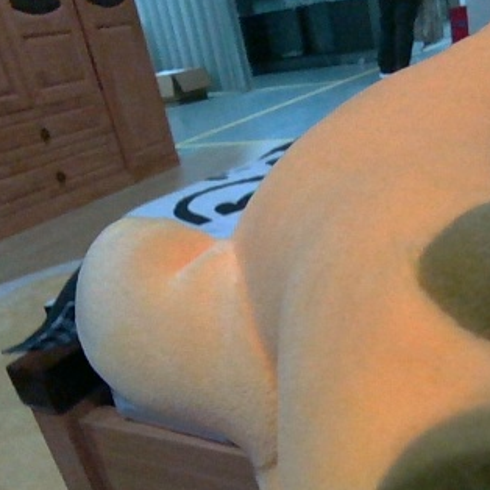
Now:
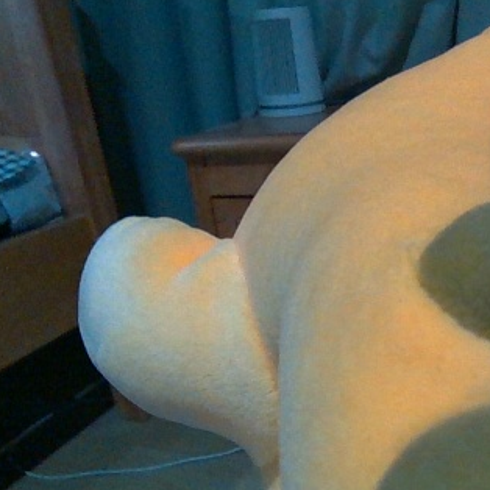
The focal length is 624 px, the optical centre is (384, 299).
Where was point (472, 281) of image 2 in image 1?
moved
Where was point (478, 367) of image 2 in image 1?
moved
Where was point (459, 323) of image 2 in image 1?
moved
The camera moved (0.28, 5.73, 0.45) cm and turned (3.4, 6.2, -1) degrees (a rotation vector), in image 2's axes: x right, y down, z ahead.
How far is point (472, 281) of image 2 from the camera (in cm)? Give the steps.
Same point in image 1: it moved, so can't triangulate
Estimated depth ≈ 6.1 cm
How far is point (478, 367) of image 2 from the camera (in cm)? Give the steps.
Same point in image 1: it moved, so can't triangulate
Estimated depth ≈ 6.0 cm
